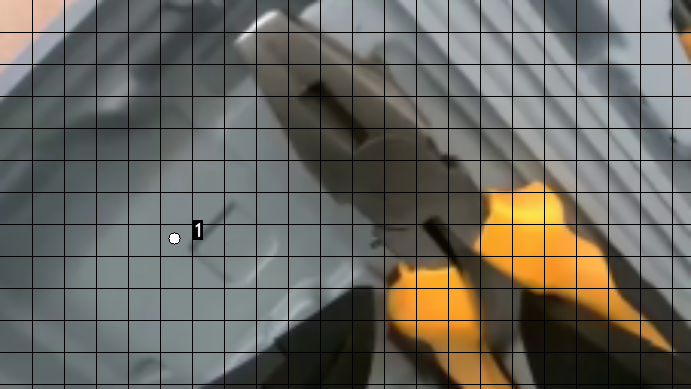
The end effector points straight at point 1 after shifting 6.5 centimeters left and 1.8 centimeters up.
